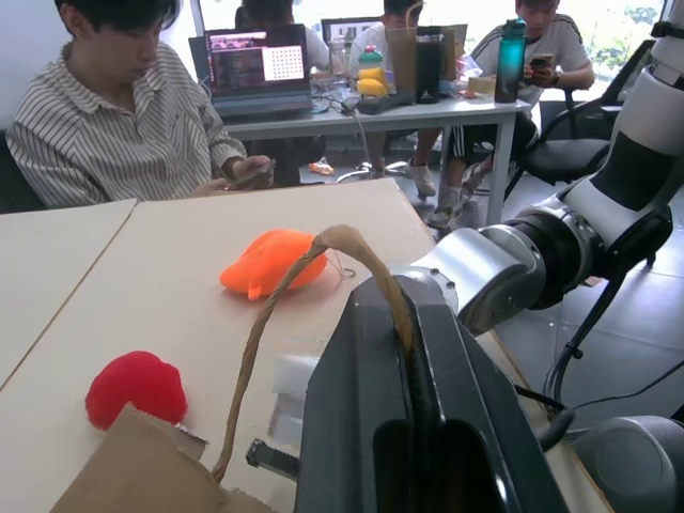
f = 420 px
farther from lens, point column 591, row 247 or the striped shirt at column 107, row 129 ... striped shirt at column 107, row 129
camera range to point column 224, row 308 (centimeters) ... 43.3
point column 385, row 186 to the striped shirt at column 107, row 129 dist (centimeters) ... 61.1
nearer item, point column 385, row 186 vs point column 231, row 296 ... point column 231, row 296
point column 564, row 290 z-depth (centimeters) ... 30.0
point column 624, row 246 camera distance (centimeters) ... 29.5
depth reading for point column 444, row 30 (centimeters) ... 128.0
